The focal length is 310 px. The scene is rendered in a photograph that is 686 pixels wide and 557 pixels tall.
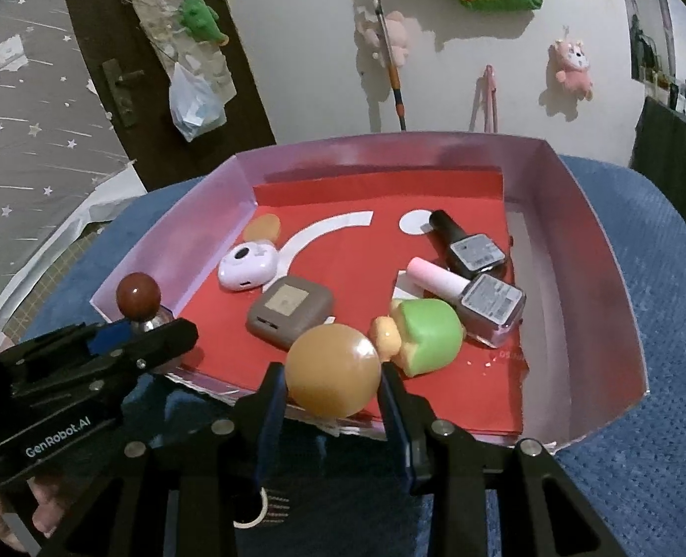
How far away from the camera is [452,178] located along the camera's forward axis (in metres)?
0.25

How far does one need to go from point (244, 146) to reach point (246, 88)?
0.30 metres

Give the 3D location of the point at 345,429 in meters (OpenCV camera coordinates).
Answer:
(0.001, 0.059, 0.109)

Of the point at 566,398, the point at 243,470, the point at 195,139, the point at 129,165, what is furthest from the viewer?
the point at 195,139

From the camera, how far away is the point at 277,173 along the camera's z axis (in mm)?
303

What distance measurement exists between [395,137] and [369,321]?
6.40 inches

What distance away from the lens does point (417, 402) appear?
0.09 meters

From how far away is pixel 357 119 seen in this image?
1266 mm

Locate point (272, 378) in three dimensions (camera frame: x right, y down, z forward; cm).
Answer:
(-2.5, 3.6, 10.3)

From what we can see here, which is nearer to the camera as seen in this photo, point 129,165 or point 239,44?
point 129,165

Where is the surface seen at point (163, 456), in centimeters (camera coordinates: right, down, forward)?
(-5.0, 4.9, 6.3)

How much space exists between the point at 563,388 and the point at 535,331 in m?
0.04

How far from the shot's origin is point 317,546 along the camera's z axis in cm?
10.1

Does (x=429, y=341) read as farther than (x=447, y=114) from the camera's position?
No

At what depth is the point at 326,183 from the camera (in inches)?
11.28

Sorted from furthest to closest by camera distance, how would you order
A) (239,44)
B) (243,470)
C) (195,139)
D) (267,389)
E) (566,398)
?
(239,44) > (195,139) > (566,398) > (267,389) > (243,470)

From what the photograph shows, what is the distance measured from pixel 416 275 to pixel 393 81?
3.551 feet

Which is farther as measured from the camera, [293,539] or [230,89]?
[230,89]

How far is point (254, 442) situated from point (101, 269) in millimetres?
454

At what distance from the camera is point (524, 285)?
182 millimetres

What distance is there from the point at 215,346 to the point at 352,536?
0.15 m

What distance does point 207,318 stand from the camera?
224 mm

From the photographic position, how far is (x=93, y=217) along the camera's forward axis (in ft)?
1.93
